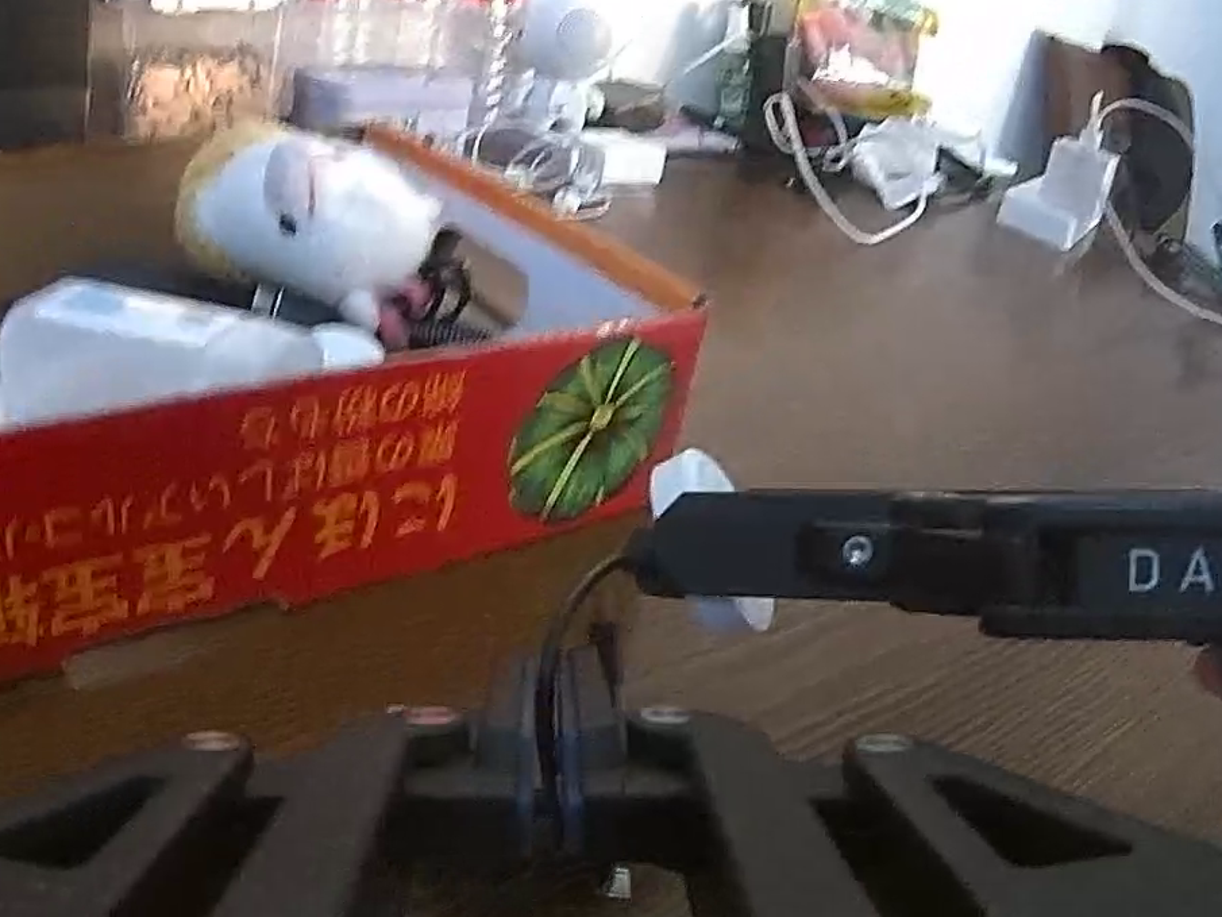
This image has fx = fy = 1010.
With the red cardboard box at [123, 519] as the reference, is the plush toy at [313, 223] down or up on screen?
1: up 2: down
1
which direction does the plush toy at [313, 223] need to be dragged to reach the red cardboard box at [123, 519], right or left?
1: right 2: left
2
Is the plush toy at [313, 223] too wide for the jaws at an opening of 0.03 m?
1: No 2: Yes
2
